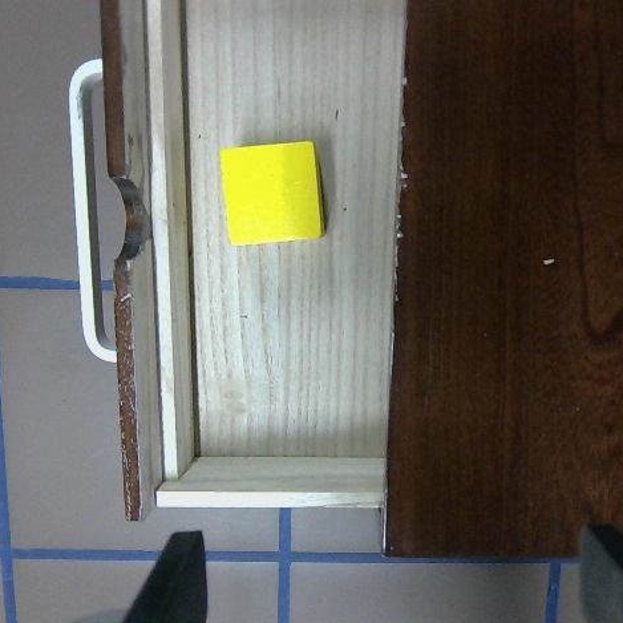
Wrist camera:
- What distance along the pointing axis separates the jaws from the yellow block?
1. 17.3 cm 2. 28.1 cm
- 1.
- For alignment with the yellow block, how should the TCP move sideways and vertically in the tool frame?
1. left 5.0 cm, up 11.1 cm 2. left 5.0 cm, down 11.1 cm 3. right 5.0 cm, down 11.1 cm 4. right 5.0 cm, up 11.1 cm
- 1.
